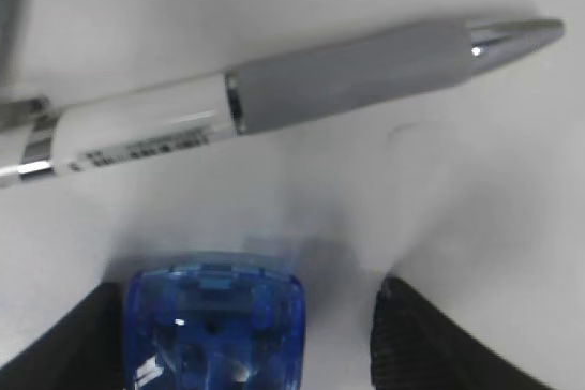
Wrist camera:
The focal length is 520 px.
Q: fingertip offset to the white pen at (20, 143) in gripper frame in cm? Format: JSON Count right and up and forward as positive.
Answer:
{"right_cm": -4.0, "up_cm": 4.2, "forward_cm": -1.1}
